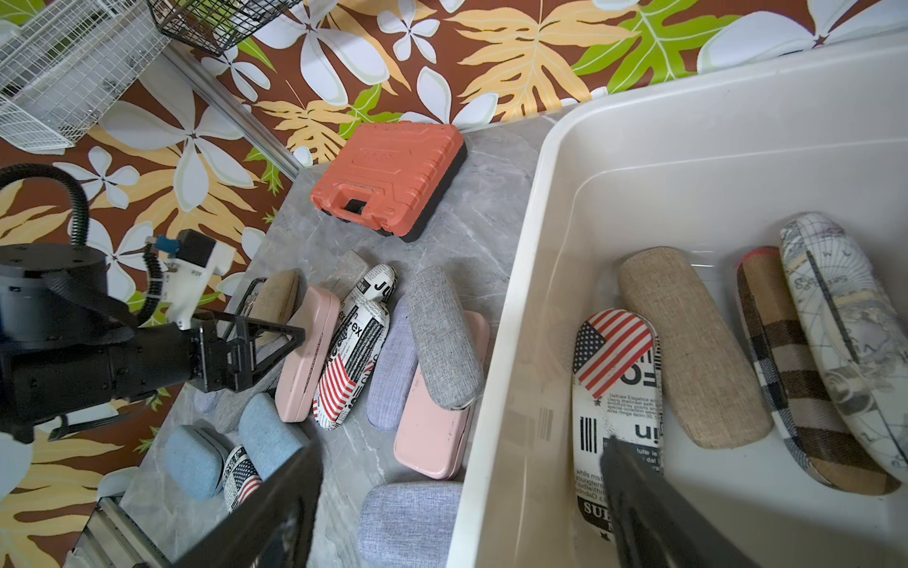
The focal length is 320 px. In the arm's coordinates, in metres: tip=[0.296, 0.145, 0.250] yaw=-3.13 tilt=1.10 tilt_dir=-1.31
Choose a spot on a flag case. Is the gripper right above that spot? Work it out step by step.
Flag case: at (614, 373)
Going straight down, the gripper lands at: (561, 491)
Gap right in the picture ≈ 0.055 m
Gap up in the picture ≈ 0.074 m
Picture right, in the arm's axes = (cos(yaw), sin(yaw)) = (cos(-3.13), sin(-3.13)) = (-1.000, -0.012)
Picture up, in the arm's axes = (-sin(yaw), cos(yaw)) = (0.012, -1.000)
Move = gap right · picture right + gap up · picture up = 0.055 · (-1.000, -0.012) + 0.074 · (0.012, -1.000) = (-0.054, -0.075) m
Target = tip + move = (0.296, 0.145) + (-0.054, -0.075) = (0.242, 0.070) m
Length of the move = √((-0.054)² + (-0.075)²) = 0.092 m
Lined up (within 0.02 m)? 0.092 ≥ 0.02, so no
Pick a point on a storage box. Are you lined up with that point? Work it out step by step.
Storage box: at (555, 162)
Going straight down, the gripper lands at: (561, 491)
Gap right in the picture ≈ 0.049 m
Gap up in the picture ≈ 0.174 m
Picture right, in the arm's axes = (cos(yaw), sin(yaw)) = (cos(-3.13), sin(-3.13)) = (-1.000, -0.012)
Picture up, in the arm's axes = (-sin(yaw), cos(yaw)) = (0.012, -1.000)
Move = gap right · picture right + gap up · picture up = 0.049 · (-1.000, -0.012) + 0.174 · (0.012, -1.000) = (-0.047, -0.175) m
Target = tip + move = (0.296, 0.145) + (-0.047, -0.175) = (0.249, -0.030) m
Length of the move = √((-0.047)² + (-0.175)²) = 0.181 m
Lined up (within 0.02 m)? 0.181 ≥ 0.02, so no
